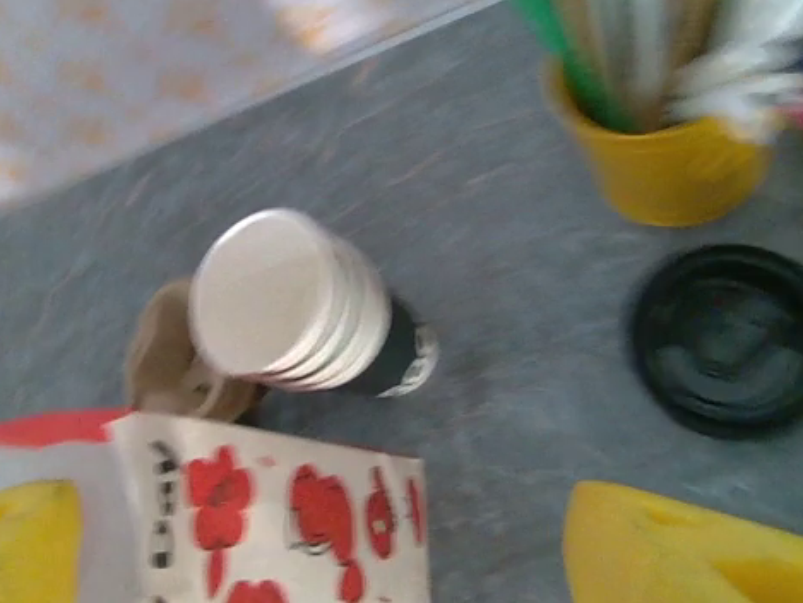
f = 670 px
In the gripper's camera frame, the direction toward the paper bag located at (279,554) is down.
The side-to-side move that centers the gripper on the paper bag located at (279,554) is 0.8 inches to the left.
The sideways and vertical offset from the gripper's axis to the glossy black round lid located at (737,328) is 7.9 inches to the right and 3.8 inches down.
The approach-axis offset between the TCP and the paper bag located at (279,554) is 5.2 inches.
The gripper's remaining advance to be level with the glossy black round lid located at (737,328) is 8.2 inches.
